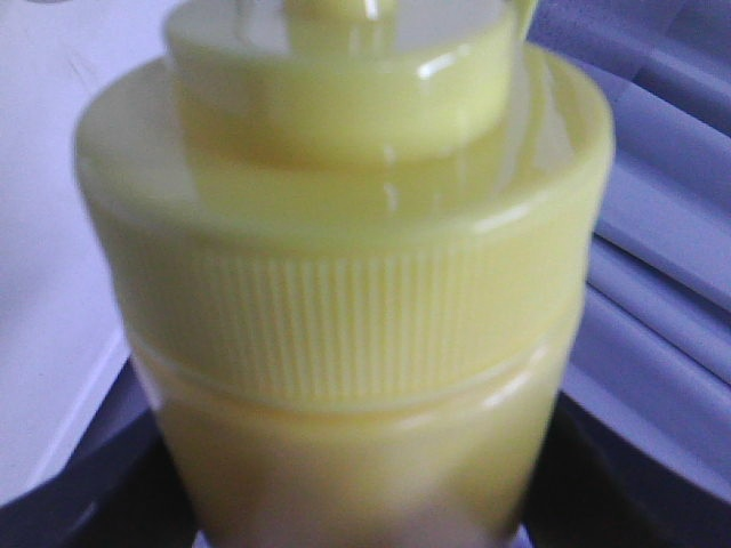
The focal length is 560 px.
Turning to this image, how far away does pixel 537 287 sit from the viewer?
6.2cm

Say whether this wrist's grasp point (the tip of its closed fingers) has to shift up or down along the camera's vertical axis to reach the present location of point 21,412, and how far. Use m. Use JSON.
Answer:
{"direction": "down", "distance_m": 0.046}

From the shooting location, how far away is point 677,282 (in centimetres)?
81.1

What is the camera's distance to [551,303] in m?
0.065

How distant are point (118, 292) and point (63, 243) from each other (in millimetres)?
213

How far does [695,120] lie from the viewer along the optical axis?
31.66 inches

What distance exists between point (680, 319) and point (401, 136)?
34.12 inches

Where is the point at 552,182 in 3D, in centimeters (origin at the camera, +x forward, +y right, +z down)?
(5.9, 2.0, -0.8)

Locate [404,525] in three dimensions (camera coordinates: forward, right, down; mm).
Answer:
(68, 5, 32)

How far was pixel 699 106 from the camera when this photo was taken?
32.23 inches

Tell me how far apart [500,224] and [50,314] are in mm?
268

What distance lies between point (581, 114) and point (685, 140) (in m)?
0.878

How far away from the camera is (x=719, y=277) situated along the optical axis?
780 mm

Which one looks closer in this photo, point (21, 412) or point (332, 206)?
point (332, 206)

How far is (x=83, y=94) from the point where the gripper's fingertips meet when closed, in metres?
0.175

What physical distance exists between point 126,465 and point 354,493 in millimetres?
29

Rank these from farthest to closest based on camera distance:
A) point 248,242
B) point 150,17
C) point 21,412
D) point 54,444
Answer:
point 54,444
point 21,412
point 150,17
point 248,242

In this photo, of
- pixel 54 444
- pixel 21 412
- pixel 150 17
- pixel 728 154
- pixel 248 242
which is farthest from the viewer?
pixel 728 154

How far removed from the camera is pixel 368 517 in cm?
6.6

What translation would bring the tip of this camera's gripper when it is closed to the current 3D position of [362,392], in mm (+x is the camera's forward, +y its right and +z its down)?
(-60, -3, -19)

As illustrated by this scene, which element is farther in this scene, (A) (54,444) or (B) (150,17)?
(A) (54,444)

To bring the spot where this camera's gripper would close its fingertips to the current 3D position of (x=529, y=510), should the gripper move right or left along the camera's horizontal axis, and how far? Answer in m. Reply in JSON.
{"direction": "right", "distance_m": 0.017}

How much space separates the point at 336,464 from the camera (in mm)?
61

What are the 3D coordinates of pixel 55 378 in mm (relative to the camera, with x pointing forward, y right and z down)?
(297, -160, 62)

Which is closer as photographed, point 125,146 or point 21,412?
point 125,146

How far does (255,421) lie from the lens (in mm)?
61
